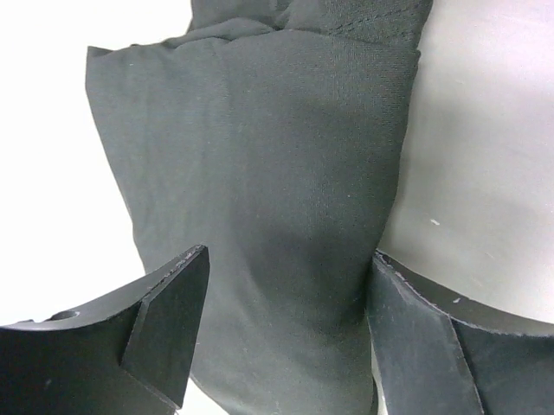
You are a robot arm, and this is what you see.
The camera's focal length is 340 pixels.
[request] Work out how far point (32, 388) is from the camera's viewpoint.
[reply] 0.051m
[request] Work out how far point (212, 284) is from the camera's viewpoint.
[reply] 0.193m
[request] Work out how far point (481, 399) is from the camera's viewpoint.
[reply] 0.061m
[request] Work out how far point (355, 15) is from the camera's viewpoint.
[reply] 0.113m
[request] Work out how far point (333, 192) is from the camera's viewpoint.
[reply] 0.127m
